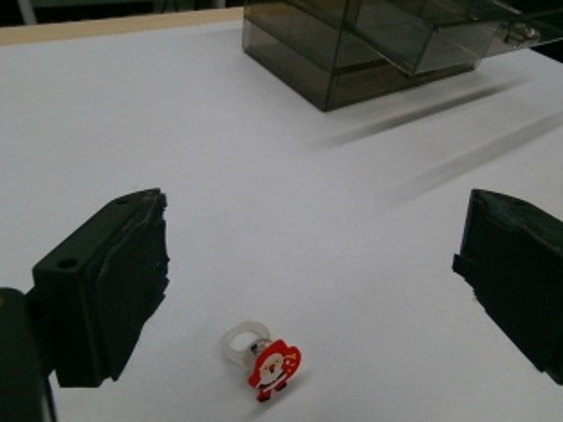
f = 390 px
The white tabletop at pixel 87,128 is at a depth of 27.4 cm.
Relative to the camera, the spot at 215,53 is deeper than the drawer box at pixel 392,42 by 13.5 cm.
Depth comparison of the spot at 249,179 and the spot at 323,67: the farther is the spot at 323,67.
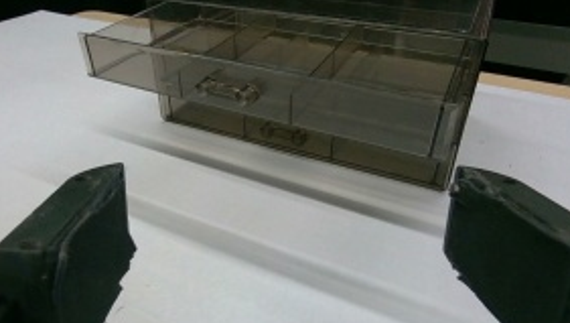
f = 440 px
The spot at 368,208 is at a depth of 28.8 cm.
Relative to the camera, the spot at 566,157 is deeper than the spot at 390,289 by 11.4 cm.
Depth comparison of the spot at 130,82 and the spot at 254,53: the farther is the spot at 254,53.
